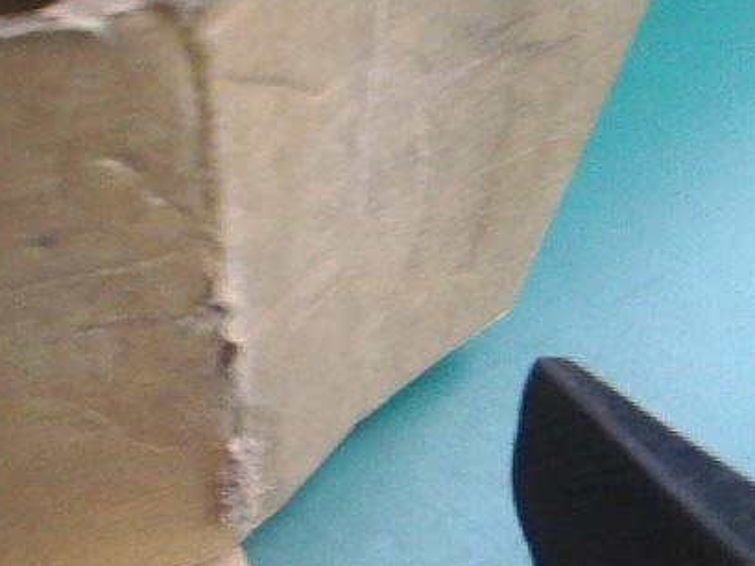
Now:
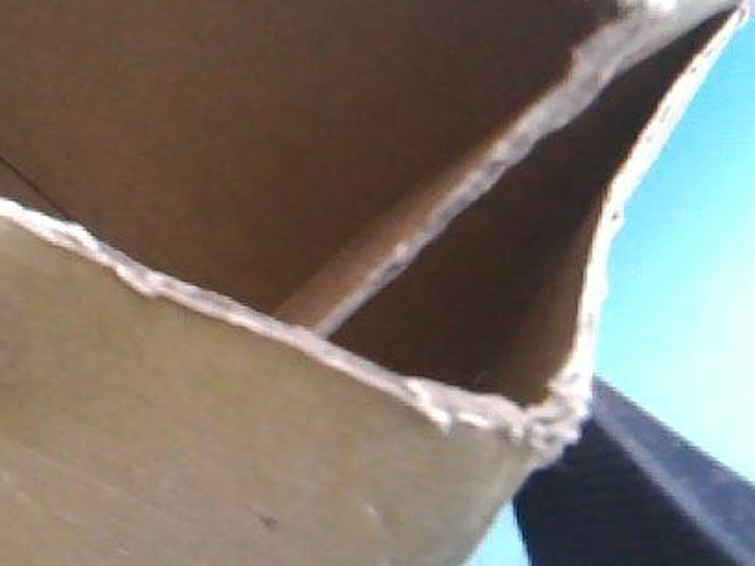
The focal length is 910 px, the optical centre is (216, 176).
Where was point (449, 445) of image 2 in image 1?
moved
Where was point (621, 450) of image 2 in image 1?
on the gripper
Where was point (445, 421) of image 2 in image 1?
moved
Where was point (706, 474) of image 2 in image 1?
on the gripper
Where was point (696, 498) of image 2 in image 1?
on the gripper
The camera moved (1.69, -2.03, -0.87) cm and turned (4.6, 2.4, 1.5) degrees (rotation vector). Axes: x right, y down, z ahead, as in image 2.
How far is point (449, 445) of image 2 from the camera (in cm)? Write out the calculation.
Match in image 1: it moved, so can't triangulate
Depth ≈ 9.3 cm
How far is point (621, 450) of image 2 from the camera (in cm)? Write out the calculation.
Match in image 1: it moves with the camera, so can't triangulate
Depth ≈ 9.4 cm
